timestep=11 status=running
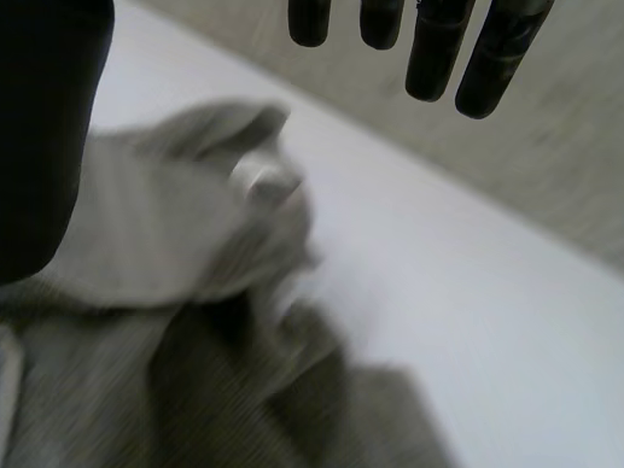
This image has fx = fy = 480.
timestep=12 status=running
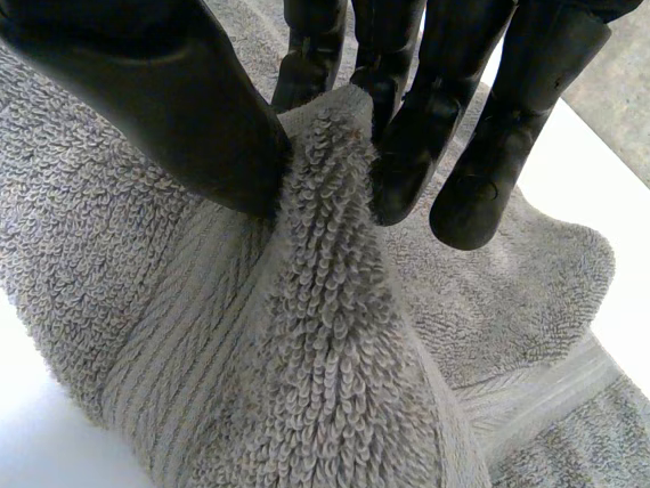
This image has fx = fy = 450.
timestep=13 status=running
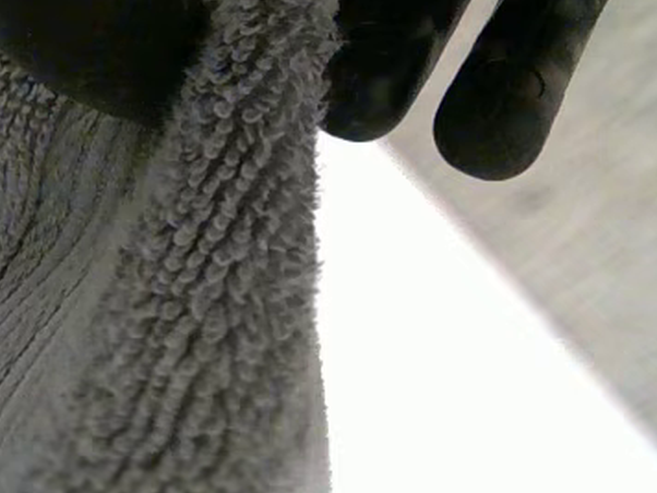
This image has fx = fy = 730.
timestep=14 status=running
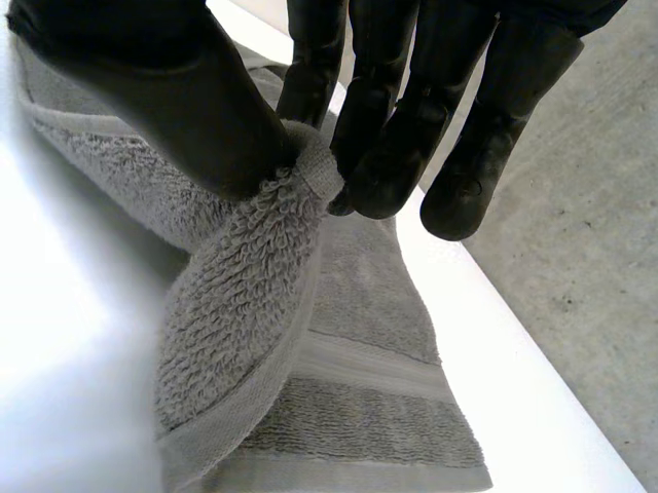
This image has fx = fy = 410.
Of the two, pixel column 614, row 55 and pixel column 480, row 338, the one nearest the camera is pixel column 480, row 338.
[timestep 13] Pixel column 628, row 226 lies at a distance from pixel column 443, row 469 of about 30.5 centimetres.
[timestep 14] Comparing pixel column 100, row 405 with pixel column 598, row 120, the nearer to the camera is pixel column 100, row 405.
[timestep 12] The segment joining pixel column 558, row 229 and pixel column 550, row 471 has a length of 16.3 centimetres.
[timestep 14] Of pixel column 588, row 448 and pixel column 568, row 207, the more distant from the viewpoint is pixel column 568, row 207.
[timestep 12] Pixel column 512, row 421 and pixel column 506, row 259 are 10.6 centimetres apart.
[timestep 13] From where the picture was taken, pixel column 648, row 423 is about 64.3 centimetres away.
